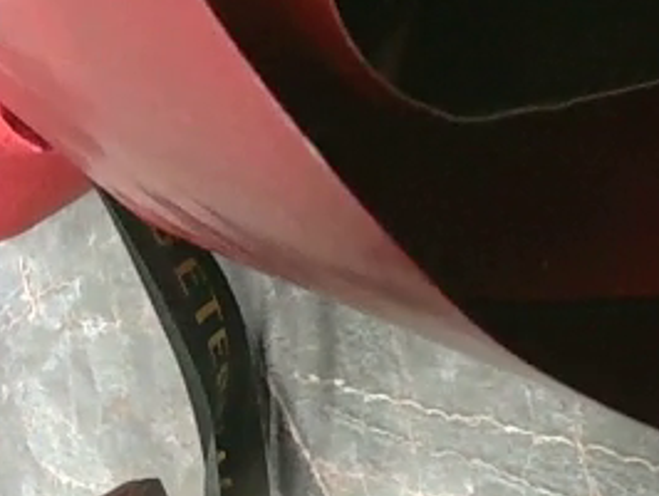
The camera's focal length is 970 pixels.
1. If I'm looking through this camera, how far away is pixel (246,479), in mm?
234
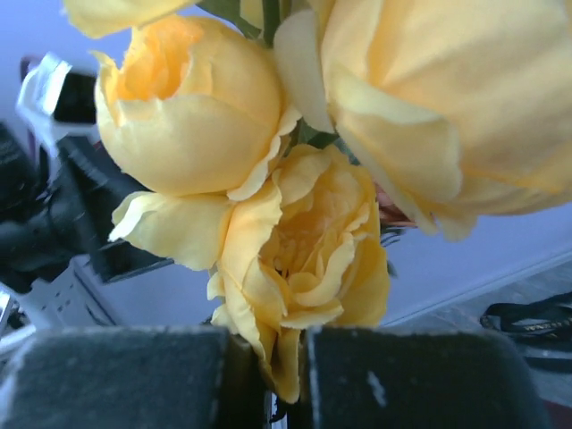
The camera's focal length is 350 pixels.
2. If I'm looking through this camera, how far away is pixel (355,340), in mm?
34
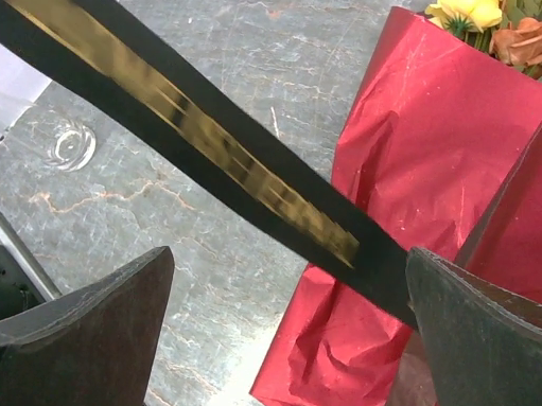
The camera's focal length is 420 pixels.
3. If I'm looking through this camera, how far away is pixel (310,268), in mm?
374
